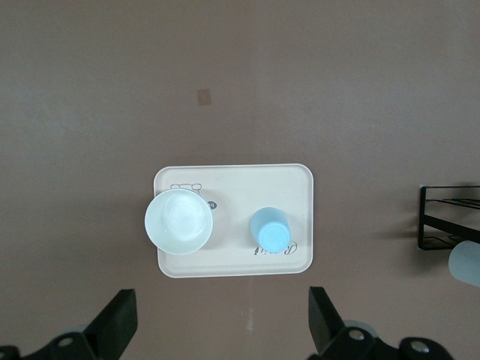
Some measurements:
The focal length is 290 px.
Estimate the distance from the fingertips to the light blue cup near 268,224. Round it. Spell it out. Thirty-three centimetres
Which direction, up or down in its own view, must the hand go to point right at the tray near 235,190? Up
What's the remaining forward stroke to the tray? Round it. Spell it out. Forty-one centimetres
